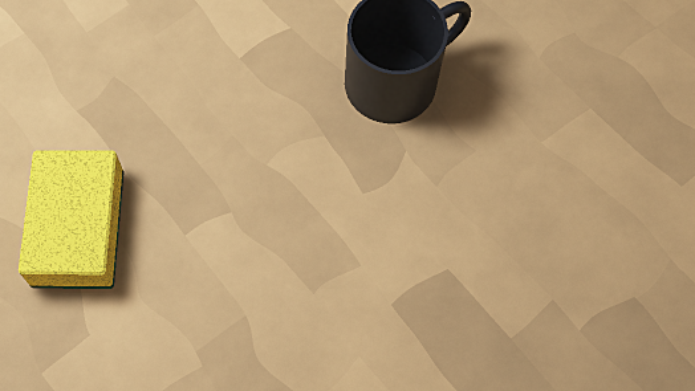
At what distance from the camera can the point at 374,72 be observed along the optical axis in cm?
82.4

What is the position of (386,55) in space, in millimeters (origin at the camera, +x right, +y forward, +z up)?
(34, 921, 124)

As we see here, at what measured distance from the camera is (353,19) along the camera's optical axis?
0.84 meters

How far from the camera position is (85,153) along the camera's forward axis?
837mm

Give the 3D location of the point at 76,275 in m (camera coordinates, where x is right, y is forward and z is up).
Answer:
(-0.212, 0.800, -0.062)

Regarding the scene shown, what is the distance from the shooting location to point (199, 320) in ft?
2.72

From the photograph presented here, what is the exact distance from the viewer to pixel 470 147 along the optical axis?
0.89 meters

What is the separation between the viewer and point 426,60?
918mm

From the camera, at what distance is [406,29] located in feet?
2.95

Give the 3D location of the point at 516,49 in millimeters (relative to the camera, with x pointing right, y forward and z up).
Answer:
(149, 931, 129)

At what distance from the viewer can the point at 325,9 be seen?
942mm

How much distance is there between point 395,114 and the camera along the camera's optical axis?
884 millimetres
